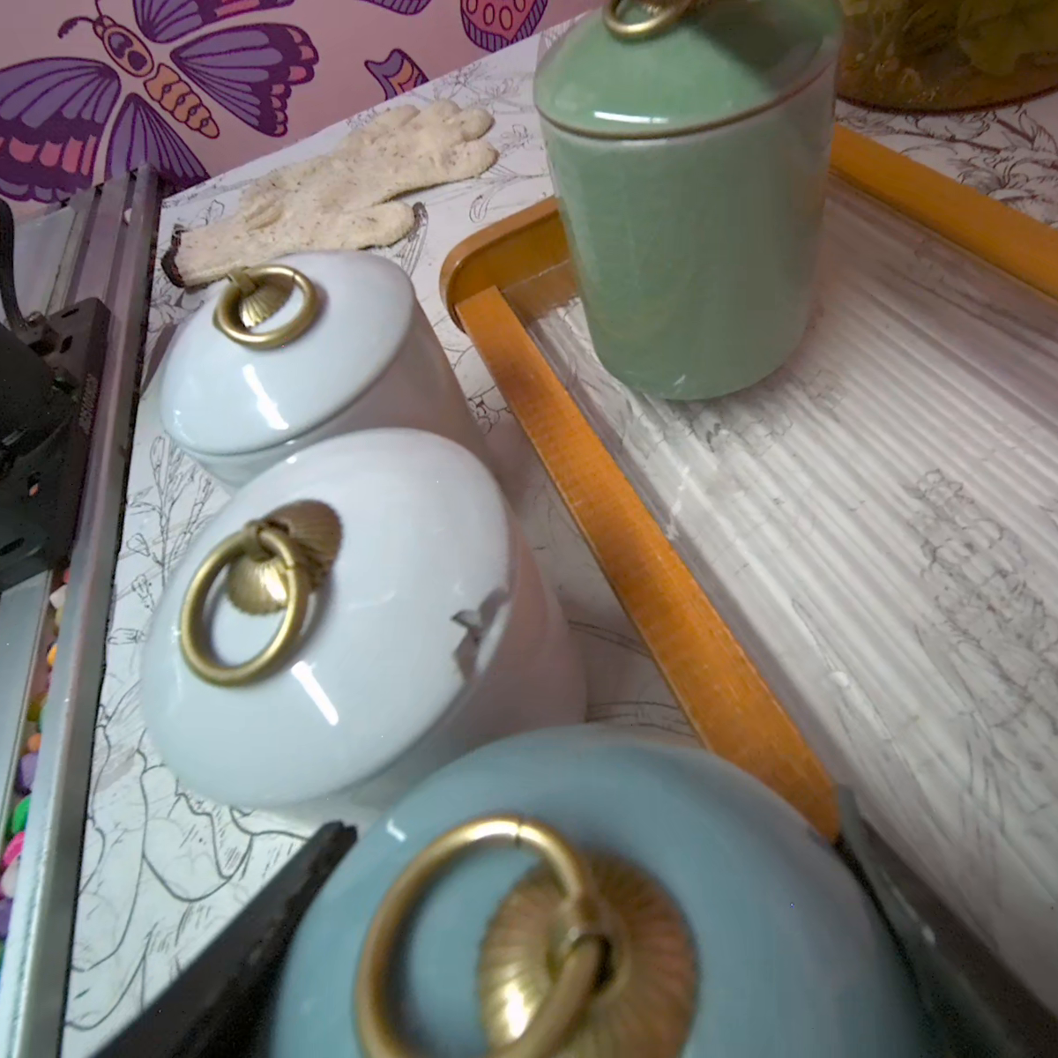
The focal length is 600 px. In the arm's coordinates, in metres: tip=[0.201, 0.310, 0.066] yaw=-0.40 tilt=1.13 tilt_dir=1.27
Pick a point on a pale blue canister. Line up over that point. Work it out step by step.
Pale blue canister: pixel (454, 917)
Where the gripper would land: (594, 859)
Gap right in the picture ≈ -0.006 m
Gap up in the picture ≈ -0.011 m
Picture right, in the arm's axes = (cos(yaw), sin(yaw)) = (cos(-0.40), sin(-0.40)) = (0.921, -0.389)
Picture up, in the arm's axes = (-sin(yaw), cos(yaw)) = (0.389, 0.921)
Move = gap right × picture right + gap up × picture up = -0.006 × (0.921, -0.389) + (-0.011) × (0.389, 0.921) = (-0.010, -0.008) m
New position = tip + move = (0.201, 0.310) + (-0.010, -0.008) = (0.191, 0.302) m
Length of the move = √((-0.010)² + (-0.008)²) = 0.013 m
Already lined up (within 0.02 m)? 0.013 < 0.02, so yes
